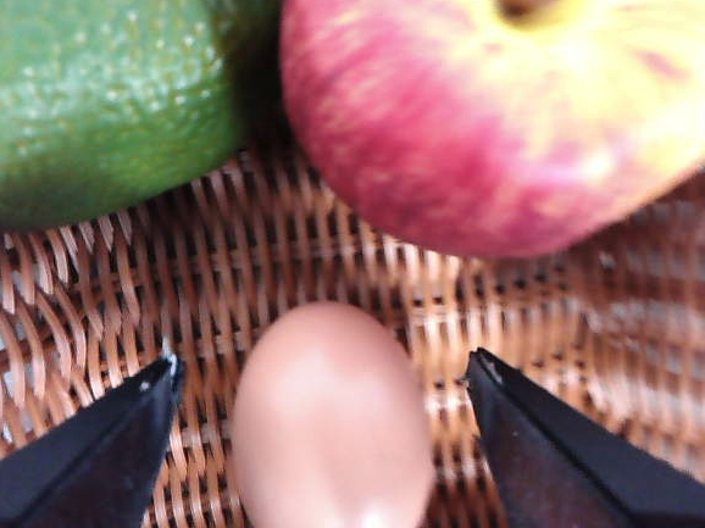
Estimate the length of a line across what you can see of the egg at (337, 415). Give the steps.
Real span ~ 4.2 cm
Endpoints: (232, 415), (426, 415)
Span in the image = 426 - 232 = 194 px
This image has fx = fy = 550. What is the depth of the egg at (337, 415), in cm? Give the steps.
Distance from the camera = focal length * real span / span in the image = 550 * 4.2 / 194 = 11.9 cm
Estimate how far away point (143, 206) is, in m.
0.14
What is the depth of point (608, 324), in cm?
13.3
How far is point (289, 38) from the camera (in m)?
0.08
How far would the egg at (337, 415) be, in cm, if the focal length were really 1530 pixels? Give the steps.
Distance from the camera = focal length * real span / span in the image = 1530 * 4.2 / 194 = 33.1 cm
